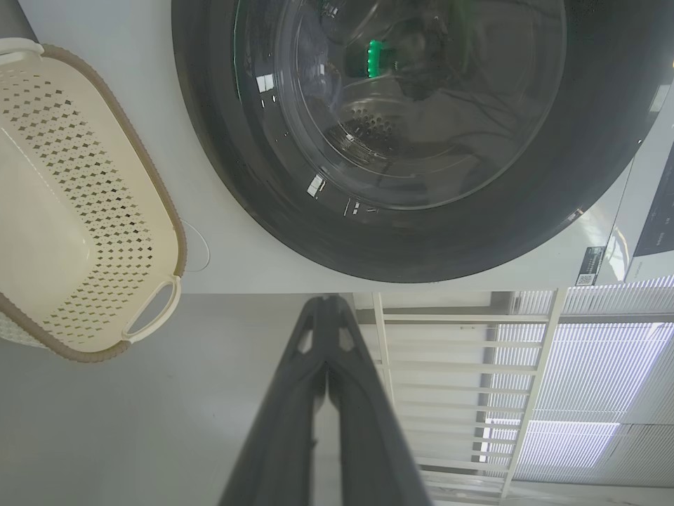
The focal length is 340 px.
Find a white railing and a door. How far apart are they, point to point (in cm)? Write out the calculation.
White railing: pixel (448, 366), depth ≈ 179.7 cm
Door: pixel (223, 154), depth ≈ 37.4 cm
Offset in the image plane ≈ 102.9 cm
Depth offset = 179.7 - 37.4 = 142.3 cm
Distance = sqrt(offset in the image plane^2 + depth offset^2) = sqrt(102.9^2 + 142.3^2) = 175.6 cm
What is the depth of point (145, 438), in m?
0.53
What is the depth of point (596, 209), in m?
0.38
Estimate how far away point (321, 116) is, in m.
0.41
